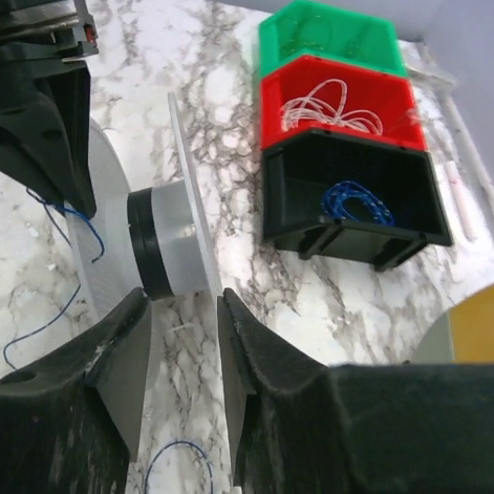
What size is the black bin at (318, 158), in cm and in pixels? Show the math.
Physical size ≈ 18.5 cm
Edges: (263, 185), (444, 215)
Size in pixels = √((444 - 263)² + (215 - 185)²) = 183 px
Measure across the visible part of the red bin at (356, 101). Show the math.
Physical size ≈ 18.5 cm
Edges: (260, 102), (414, 103)
Size in pixels = √((414 - 260)² + (103 - 102)²) = 154 px
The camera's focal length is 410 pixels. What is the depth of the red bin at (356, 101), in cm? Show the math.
Distance = focal length · physical size / size in pixels = 410 · 18.5 / 154 = 49.3 cm
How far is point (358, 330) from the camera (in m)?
0.42
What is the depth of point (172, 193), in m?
0.28
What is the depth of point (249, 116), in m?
0.54
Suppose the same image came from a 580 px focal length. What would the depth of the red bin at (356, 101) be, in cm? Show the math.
Distance = focal length · physical size / size in pixels = 580 · 18.5 / 154 = 69.7 cm
